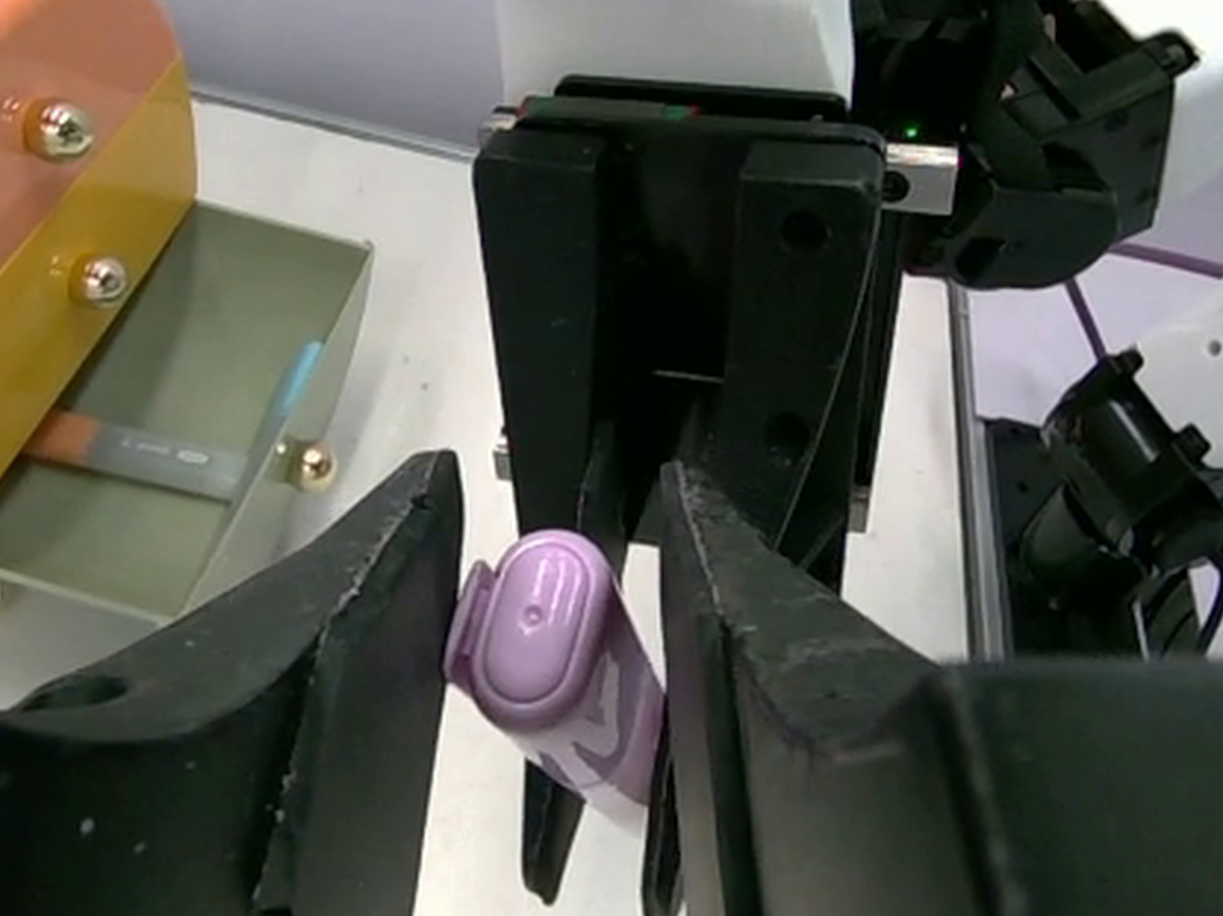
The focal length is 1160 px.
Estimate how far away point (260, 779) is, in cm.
7.7
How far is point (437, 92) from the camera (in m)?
0.791
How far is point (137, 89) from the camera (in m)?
0.464
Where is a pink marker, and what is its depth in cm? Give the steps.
Position in the image: (546, 652)
Opposite edges: (513, 735), (628, 620)
Span in the image = sqrt((628 - 513)^2 + (735 - 620)^2) = 163 px
Physical span: about 1.9 cm
Distance = focal length * physical span / span in the image = 1160 * 1.9 / 163 = 13.5 cm
